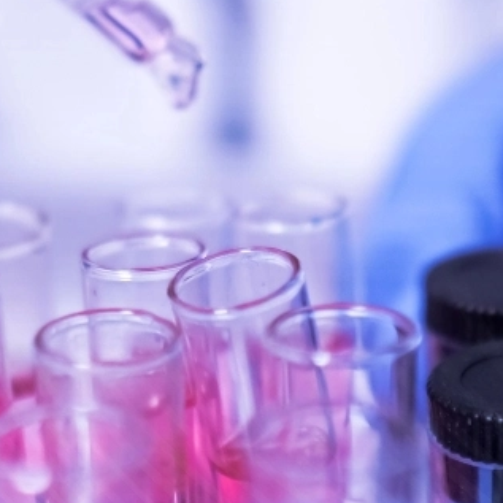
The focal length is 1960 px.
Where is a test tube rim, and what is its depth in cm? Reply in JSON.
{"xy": [351, 356], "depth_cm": 16.9}
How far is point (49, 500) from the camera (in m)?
0.164
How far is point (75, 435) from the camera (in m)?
0.165
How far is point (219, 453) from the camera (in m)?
0.180
